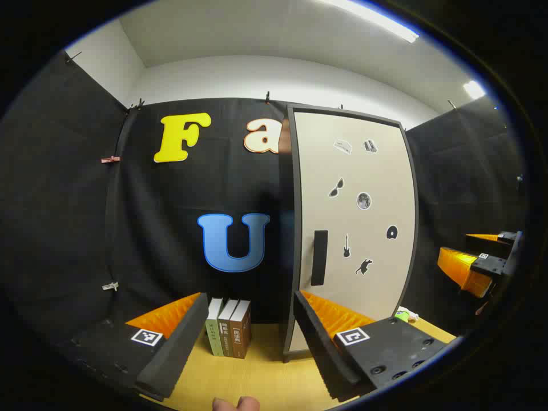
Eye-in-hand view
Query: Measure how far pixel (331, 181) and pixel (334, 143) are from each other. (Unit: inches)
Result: 4.4 inches.
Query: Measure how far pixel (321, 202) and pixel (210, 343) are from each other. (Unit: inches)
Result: 24.7 inches.
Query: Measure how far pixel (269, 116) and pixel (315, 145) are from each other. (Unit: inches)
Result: 24.2 inches.
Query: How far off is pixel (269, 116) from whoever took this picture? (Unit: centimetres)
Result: 88.3 centimetres.
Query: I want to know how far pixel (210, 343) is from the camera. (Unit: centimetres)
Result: 42.7 centimetres.
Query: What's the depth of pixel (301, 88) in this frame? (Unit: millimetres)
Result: 939 millimetres.
